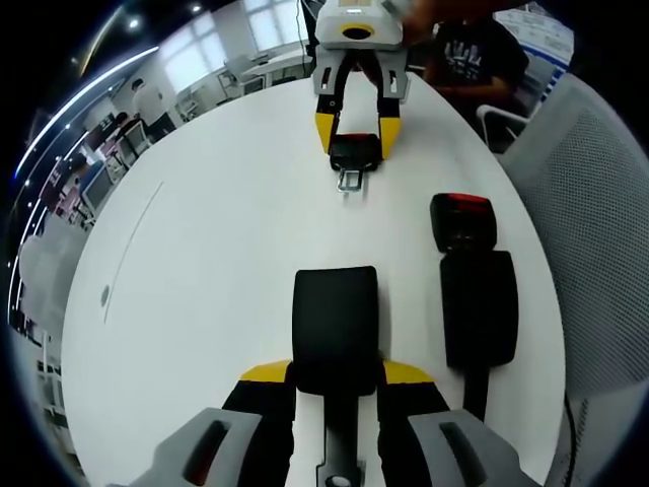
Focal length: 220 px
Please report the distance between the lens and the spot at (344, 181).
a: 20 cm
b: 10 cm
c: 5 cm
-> a
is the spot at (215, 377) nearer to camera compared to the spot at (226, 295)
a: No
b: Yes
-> b
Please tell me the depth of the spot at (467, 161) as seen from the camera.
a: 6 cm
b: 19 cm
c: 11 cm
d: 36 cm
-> b
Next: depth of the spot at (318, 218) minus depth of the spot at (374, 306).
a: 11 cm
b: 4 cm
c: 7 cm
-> c
